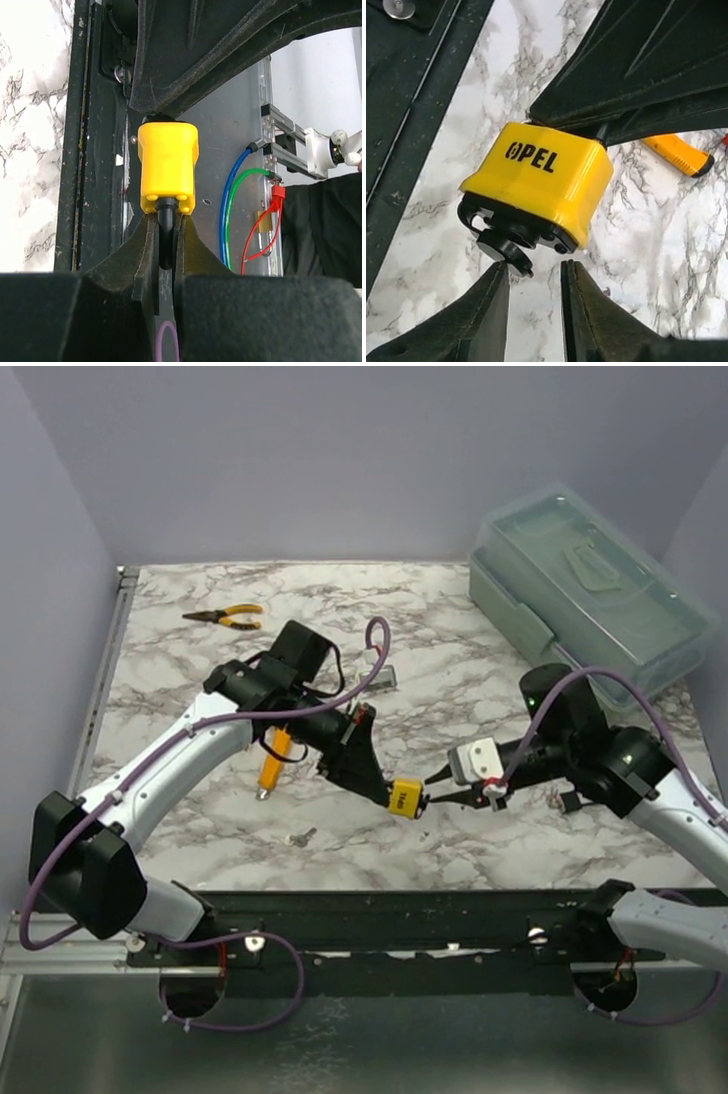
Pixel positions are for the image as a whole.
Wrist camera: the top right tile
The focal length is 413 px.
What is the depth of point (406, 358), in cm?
6.9
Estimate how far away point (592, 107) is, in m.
0.15
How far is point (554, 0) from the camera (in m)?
0.48
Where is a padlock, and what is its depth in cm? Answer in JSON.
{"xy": [537, 184], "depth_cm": 13.8}
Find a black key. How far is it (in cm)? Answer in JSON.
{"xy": [503, 250], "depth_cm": 14.4}
